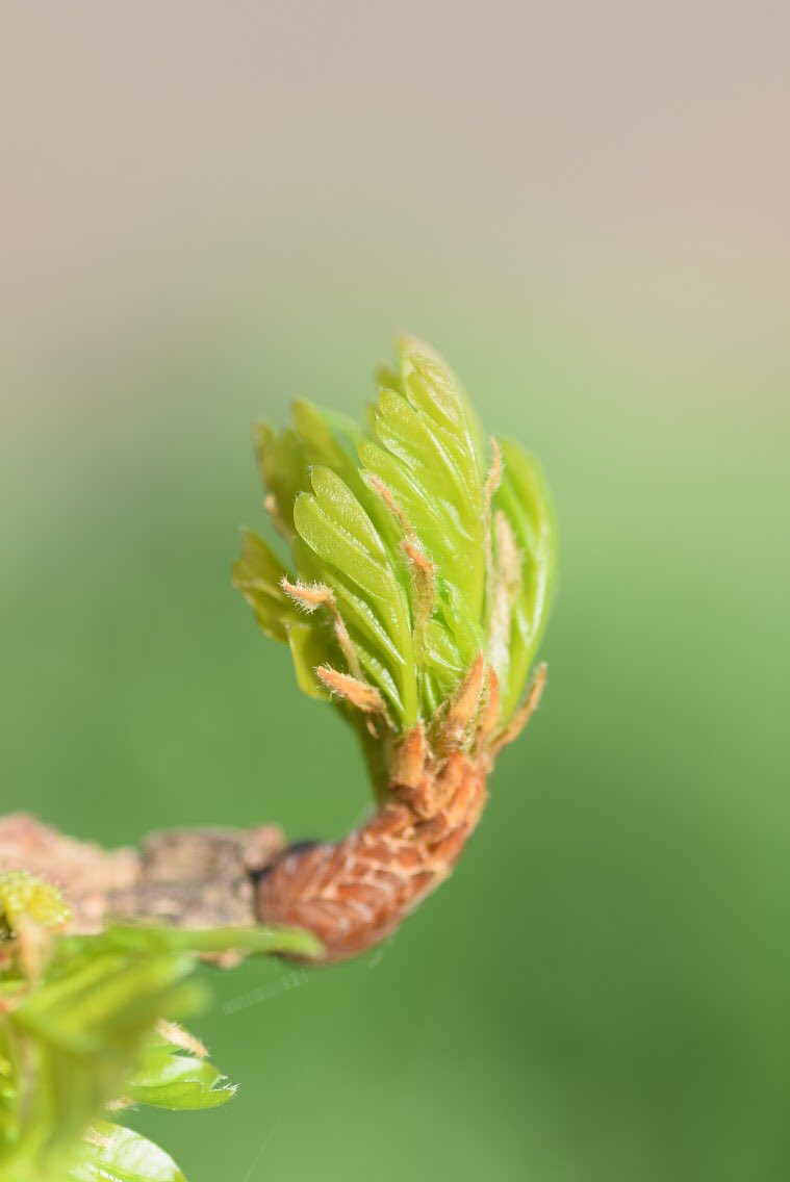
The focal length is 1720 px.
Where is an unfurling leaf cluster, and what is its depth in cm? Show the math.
Location: (401, 550)
Edge pixels: (380, 785), (401, 341)
Apparent size = √((401 - 380)² + (785 - 341)²) = 444 px
Physical size ≈ 1.4 cm
Distance = focal length × physical size / apparent size = 1720 × 1.4 / 444 = 5.4 cm
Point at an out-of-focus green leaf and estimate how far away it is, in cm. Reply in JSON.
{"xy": [176, 1082], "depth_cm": 4.8}
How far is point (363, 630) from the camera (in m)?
0.053
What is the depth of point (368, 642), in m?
0.054
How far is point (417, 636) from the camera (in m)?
0.053
